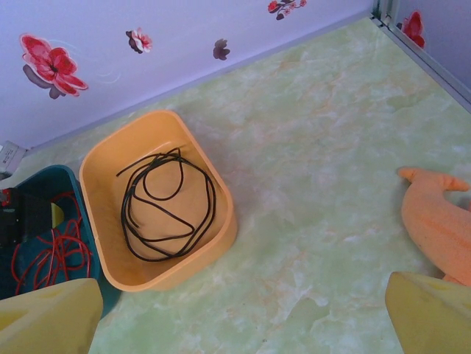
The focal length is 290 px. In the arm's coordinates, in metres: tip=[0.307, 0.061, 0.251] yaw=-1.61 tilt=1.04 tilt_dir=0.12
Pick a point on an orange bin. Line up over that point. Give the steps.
Orange bin: at (159, 132)
Spot straight below the gripper: (309, 340)
Gap right in the image ≈ -0.183 m
Gap up in the image ≈ 0.289 m
Image right, in the arm's axes = (cos(yaw), sin(yaw)) = (cos(-1.61), sin(-1.61)) = (-0.039, -0.999)
Image up, in the arm's axes = (-sin(yaw), cos(yaw)) = (0.999, -0.039)
Move = gap right * image right + gap up * image up = -0.183 * (-0.039, -0.999) + 0.289 * (0.999, -0.039) = (0.296, 0.172) m
Goal = tip + move = (0.307, 0.061) + (0.296, 0.172) = (0.603, 0.233) m
Distance to move = sqrt(0.296^2 + 0.172^2) = 0.342 m
Lined up before moving (within 0.02 m)? 0.342 >= 0.02, so no
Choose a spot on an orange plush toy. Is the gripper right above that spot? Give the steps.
Orange plush toy: at (437, 225)
Spot straight below the gripper: (309, 340)
Gap right in the image ≈ 0.133 m
Gap up in the image ≈ 0.083 m
Image right, in the arm's axes = (cos(yaw), sin(yaw)) = (cos(-1.61), sin(-1.61)) = (-0.039, -0.999)
Image up, in the arm's axes = (-sin(yaw), cos(yaw)) = (0.999, -0.039)
Move = gap right * image right + gap up * image up = 0.133 * (-0.039, -0.999) + 0.083 * (0.999, -0.039) = (0.078, -0.136) m
Goal = tip + move = (0.307, 0.061) + (0.078, -0.136) = (0.385, -0.075) m
Distance to move = sqrt(0.078^2 + (-0.136)^2) = 0.157 m
Lined up (within 0.02 m)? 0.157 >= 0.02, so no
